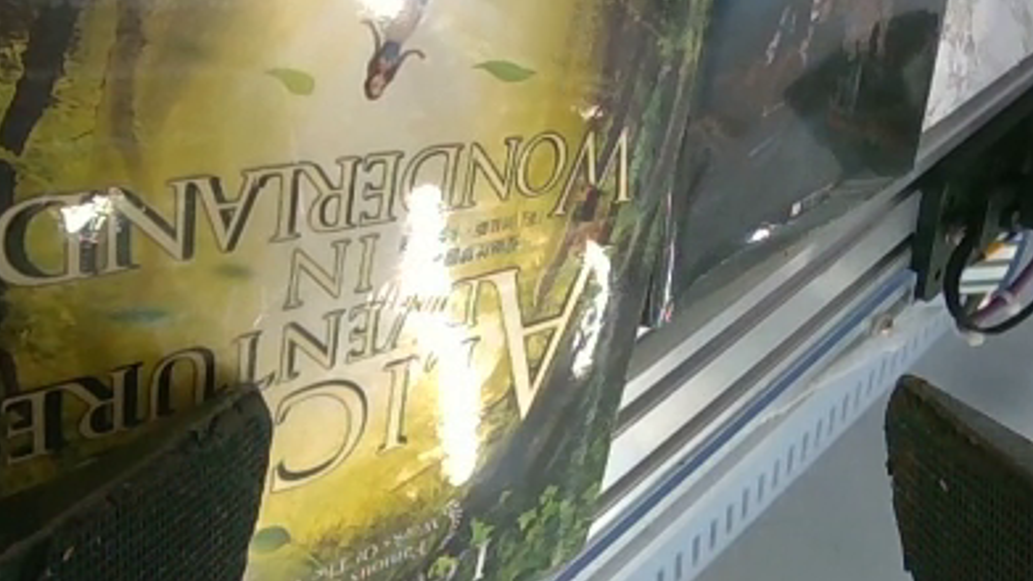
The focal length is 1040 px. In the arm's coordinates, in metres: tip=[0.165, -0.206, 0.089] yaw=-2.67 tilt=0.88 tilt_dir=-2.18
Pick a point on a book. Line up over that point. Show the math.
Book: pixel (228, 14)
Going straight down, the gripper lands at: (421, 313)
Offset right in the picture ~ -0.027 m
Offset up in the picture ~ 0.055 m
Picture right, in the arm's axes = (cos(yaw), sin(yaw)) = (cos(-2.67), sin(-2.67)) = (-0.891, -0.454)
Picture up, in the arm's axes = (-sin(yaw), cos(yaw)) = (0.454, -0.891)
Move = offset right * picture right + offset up * picture up = -0.027 * (-0.891, -0.454) + 0.055 * (0.454, -0.891) = (0.049, -0.037) m
Target = tip + move = (0.165, -0.206) + (0.049, -0.037) = (0.214, -0.243) m
Length of the move = sqrt(0.049**2 + (-0.037)**2) = 0.061 m
Already lined up (within 0.02 m)? 0.061 >= 0.02, so no
